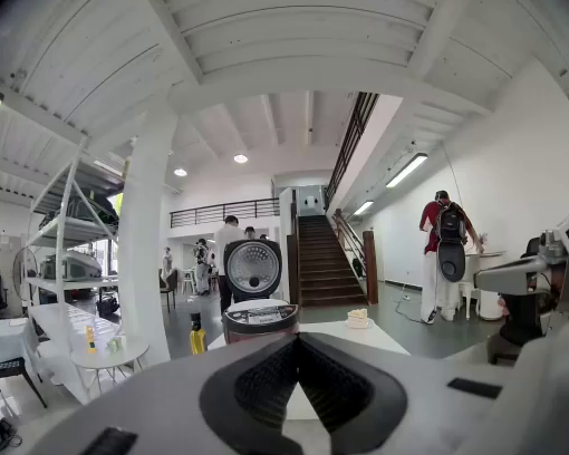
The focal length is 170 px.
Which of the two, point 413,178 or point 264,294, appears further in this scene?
point 413,178

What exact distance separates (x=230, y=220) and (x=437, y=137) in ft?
11.158

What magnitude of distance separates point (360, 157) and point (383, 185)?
142.5 centimetres

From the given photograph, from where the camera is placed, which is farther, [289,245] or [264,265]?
[289,245]

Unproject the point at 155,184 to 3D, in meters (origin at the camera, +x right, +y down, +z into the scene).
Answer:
(-1.072, -0.379, 1.222)

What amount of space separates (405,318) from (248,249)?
2260mm

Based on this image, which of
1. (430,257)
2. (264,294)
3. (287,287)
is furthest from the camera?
(287,287)

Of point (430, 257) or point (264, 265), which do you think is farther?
point (430, 257)

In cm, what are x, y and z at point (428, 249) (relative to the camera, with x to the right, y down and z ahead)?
(182.8, 23.4, 169.1)

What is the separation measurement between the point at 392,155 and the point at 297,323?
10.573ft

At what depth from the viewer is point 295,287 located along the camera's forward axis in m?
2.718

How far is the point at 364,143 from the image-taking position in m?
2.456

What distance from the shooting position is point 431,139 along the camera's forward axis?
199.9 centimetres

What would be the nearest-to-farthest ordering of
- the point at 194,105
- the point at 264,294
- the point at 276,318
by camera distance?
the point at 276,318 < the point at 264,294 < the point at 194,105

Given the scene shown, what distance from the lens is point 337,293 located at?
2.882m

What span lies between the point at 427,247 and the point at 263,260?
2.145 meters

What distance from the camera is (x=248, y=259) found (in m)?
0.746

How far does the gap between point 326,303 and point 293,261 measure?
960 mm

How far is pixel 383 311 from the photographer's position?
204.7 cm

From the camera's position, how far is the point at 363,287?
2898mm

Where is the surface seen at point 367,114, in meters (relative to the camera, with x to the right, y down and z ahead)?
(1.306, -1.883, 2.316)

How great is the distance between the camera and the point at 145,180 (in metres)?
1.142

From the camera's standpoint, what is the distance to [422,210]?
2.657m
